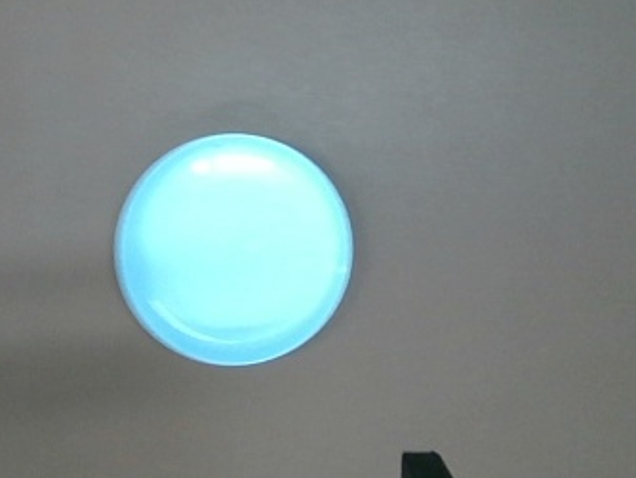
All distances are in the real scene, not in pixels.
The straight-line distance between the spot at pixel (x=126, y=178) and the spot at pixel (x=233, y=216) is nine centimetres.
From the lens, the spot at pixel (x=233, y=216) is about fifty-nine centimetres away.
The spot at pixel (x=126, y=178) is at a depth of fifty-eight centimetres.
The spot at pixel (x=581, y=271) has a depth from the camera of sixty-four centimetres.
